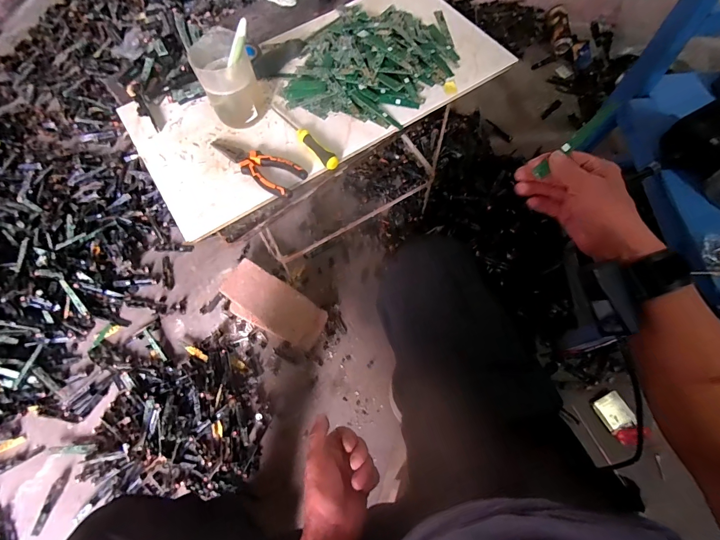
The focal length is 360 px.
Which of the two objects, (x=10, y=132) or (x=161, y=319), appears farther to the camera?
(x=10, y=132)

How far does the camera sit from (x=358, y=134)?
1.744 ft

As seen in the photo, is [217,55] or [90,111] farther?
[90,111]

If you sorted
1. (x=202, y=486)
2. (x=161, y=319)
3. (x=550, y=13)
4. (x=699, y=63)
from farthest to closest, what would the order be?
(x=550, y=13) → (x=699, y=63) → (x=161, y=319) → (x=202, y=486)

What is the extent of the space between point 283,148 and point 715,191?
0.600 metres

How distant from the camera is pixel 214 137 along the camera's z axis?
530 millimetres

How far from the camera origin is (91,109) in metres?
1.073

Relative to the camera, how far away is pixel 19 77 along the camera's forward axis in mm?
1108

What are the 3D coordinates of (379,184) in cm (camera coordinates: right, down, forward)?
(5.5, -24.0, 100.7)

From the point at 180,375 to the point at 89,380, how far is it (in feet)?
0.702

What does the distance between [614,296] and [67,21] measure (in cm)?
169.2

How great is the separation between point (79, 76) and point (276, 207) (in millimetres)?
1108

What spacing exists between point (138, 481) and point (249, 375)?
289 mm

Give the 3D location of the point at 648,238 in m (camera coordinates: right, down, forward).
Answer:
(0.272, -0.030, 0.339)

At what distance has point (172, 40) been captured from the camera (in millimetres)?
585

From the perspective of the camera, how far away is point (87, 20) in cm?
117.8

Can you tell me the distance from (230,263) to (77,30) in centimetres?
99.5

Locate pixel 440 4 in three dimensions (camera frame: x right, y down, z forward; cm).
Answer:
(14.2, -47.0, 63.5)

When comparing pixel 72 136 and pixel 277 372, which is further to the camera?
pixel 72 136

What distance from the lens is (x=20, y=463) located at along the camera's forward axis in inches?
29.76

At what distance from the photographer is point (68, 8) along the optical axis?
3.946 feet

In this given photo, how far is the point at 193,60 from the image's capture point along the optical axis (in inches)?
18.30

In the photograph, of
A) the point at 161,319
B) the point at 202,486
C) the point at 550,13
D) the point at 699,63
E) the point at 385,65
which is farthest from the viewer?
the point at 550,13
